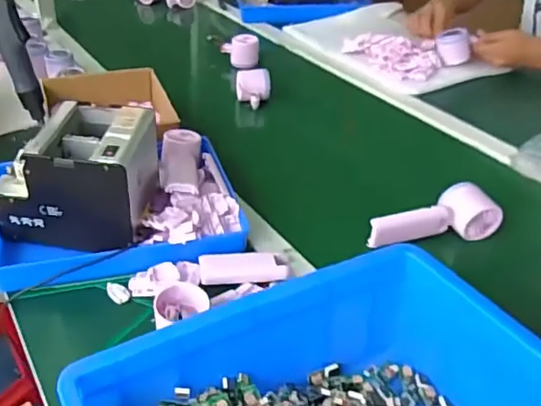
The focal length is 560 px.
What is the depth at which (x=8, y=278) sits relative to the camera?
61.3cm

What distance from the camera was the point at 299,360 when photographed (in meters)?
0.535

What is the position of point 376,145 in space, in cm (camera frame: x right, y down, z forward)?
(16.6, -9.5, 96.9)

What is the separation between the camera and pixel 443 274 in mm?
519

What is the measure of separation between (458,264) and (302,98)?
44.5cm

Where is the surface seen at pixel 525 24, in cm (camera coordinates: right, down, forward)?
(54.2, -39.1, 133.9)

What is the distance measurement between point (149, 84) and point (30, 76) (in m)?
0.297

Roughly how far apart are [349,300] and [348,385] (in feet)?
0.270

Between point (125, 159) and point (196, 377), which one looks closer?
point (196, 377)

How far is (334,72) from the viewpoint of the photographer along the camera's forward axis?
1.134 meters

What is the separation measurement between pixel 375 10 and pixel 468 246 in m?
0.725

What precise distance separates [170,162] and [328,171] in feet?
0.975

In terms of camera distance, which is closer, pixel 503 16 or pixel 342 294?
pixel 342 294

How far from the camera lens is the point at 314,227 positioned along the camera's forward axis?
0.855 m

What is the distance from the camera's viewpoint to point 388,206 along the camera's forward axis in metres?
0.882

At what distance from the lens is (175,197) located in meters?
0.687

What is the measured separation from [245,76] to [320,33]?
341 millimetres

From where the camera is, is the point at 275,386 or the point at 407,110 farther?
the point at 407,110

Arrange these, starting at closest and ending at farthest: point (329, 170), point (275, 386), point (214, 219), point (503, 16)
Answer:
point (275, 386) < point (214, 219) < point (329, 170) < point (503, 16)

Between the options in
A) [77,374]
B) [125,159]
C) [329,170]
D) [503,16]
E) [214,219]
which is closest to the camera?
[77,374]

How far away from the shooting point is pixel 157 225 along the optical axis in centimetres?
65.9

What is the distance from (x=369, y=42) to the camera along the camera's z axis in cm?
118.8

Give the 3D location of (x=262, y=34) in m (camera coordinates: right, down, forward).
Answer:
(-0.022, -0.386, 1.292)
